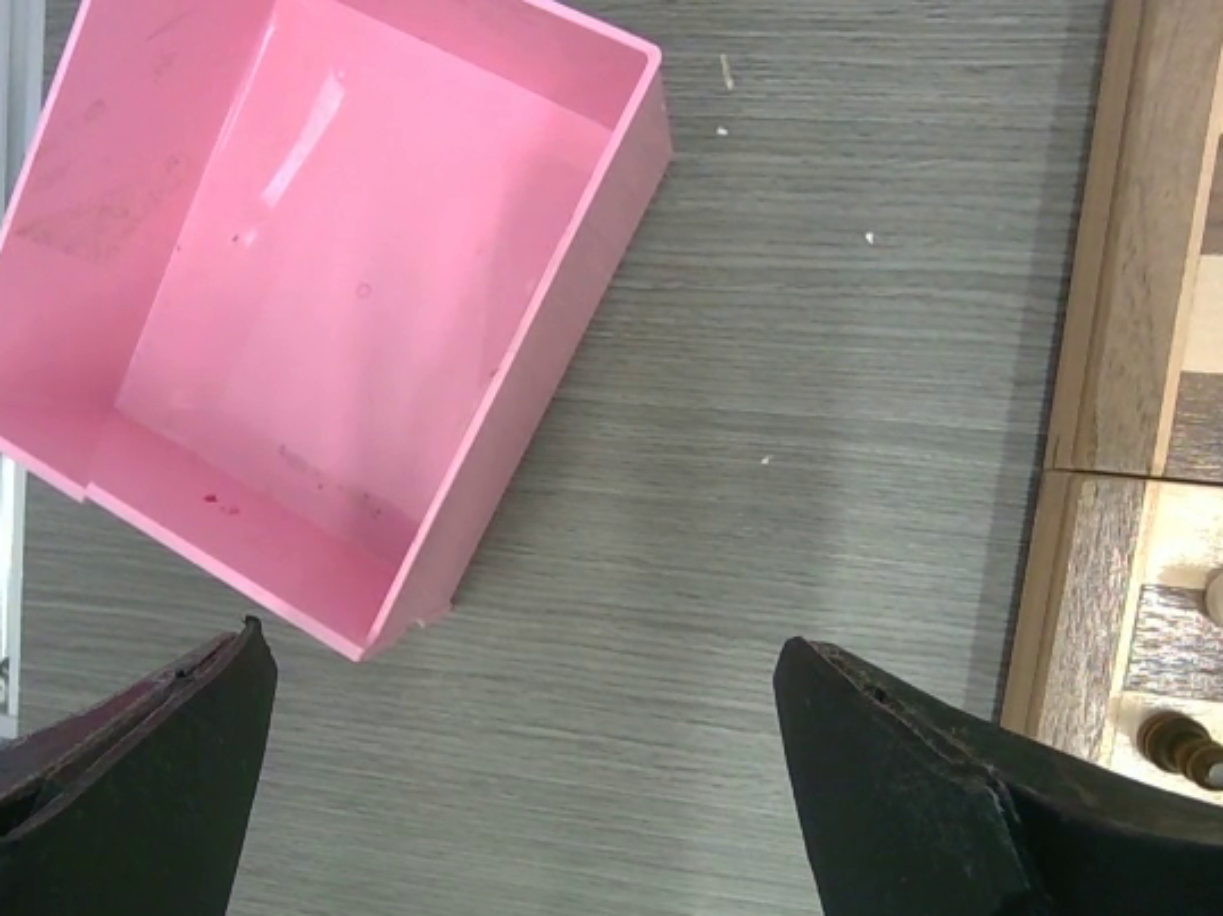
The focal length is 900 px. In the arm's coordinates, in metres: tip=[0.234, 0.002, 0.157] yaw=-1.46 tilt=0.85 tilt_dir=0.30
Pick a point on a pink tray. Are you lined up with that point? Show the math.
Pink tray: pixel (312, 296)
Going straight down, the gripper lands at: (626, 586)
Offset right in the image ≈ -0.106 m
Offset up in the image ≈ 0.096 m
Image right, in the arm's axes = (cos(yaw), sin(yaw)) = (cos(-1.46), sin(-1.46)) = (0.111, -0.994)
Image up, in the arm's axes = (-sin(yaw), cos(yaw)) = (0.994, 0.111)
Move = offset right × image right + offset up × image up = -0.106 × (0.111, -0.994) + 0.096 × (0.994, 0.111) = (0.084, 0.116) m
Target = tip + move = (0.234, 0.002) + (0.084, 0.116) = (0.318, 0.118) m
Distance to move = √(0.084² + 0.116²) = 0.143 m
Lined up (within 0.02 m)? 0.143 ≥ 0.02, so no
